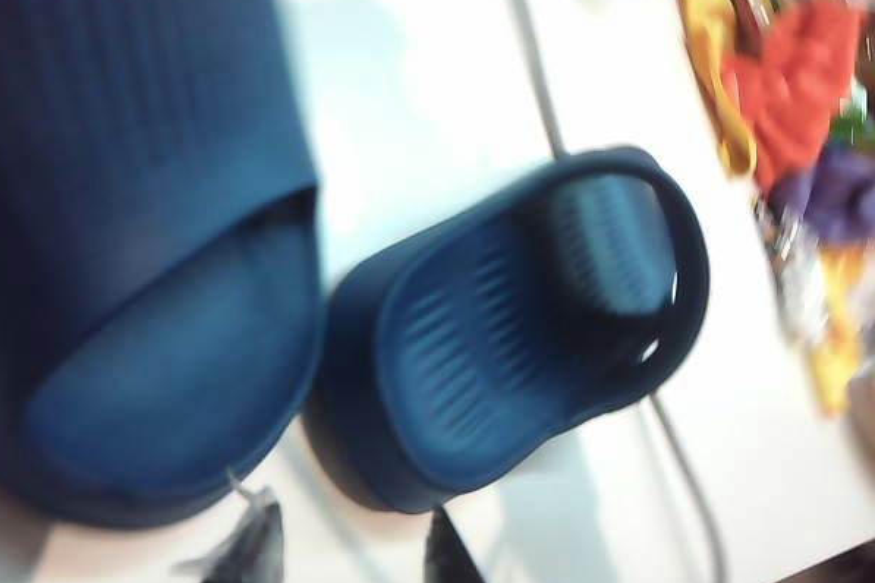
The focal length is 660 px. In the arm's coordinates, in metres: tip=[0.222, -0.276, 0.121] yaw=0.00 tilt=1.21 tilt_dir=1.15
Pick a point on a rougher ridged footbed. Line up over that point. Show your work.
Rougher ridged footbed: pixel (474, 349)
Where the gripper would land: (64, 562)
Gap right in the image ≈ 0.119 m
Gap up in the image ≈ 0.083 m
Image right, in the arm's axes = (cos(yaw), sin(yaw)) = (cos(0.00), sin(0.00)) = (1.000, 0.000)
Image up, in the arm's axes = (-sin(yaw), cos(yaw)) = (0.000, 1.000)
Move = gap right × image right + gap up × image up = 0.119 × (1.000, 0.000) + 0.083 × (0.000, 1.000) = (0.119, 0.083) m
New position = tip + move = (0.222, -0.276) + (0.119, 0.083) = (0.341, -0.193) m
Distance to move = √(0.119² + 0.083²) = 0.145 m
Lined up to begin with (within 0.02 m)? 0.145 ≥ 0.02, so no
